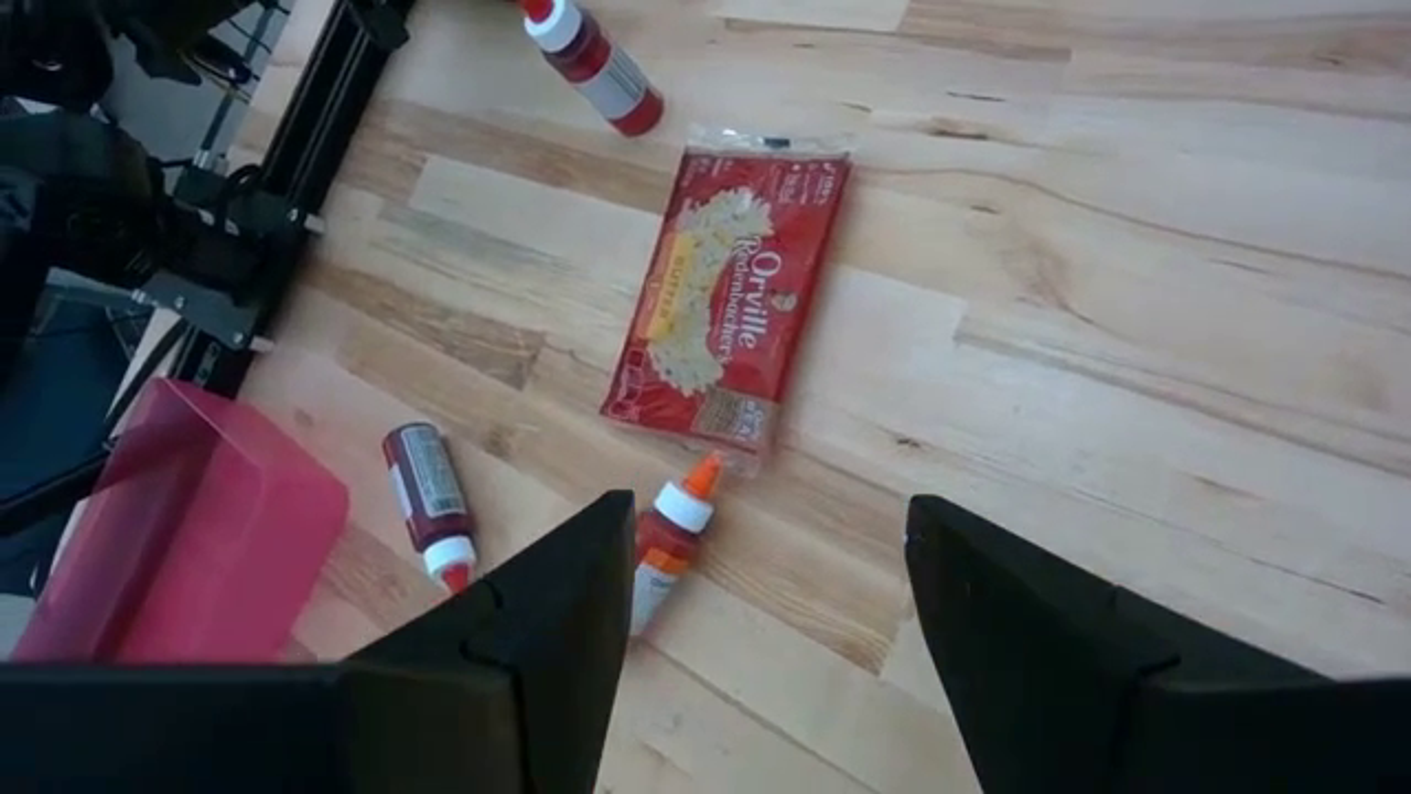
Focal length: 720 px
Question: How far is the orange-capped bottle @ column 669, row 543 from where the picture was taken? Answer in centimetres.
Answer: Approximately 34.8 cm.

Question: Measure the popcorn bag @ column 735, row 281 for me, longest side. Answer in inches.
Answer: around 6.8 in

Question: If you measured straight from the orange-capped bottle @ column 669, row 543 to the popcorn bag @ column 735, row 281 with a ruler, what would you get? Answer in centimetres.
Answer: 14.0 cm or so.

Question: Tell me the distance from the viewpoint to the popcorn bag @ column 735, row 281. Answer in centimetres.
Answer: It's roughly 38.0 cm from the lens.

